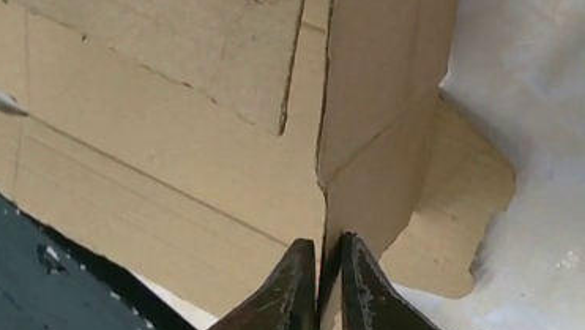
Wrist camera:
Are you pointing at the cardboard at (210,15) closely enough that the miss is under 1 inch?
=> No
For this image, determine the depth of the cardboard at (210,15). (Unit: inches)
=> Around 4.7 inches.
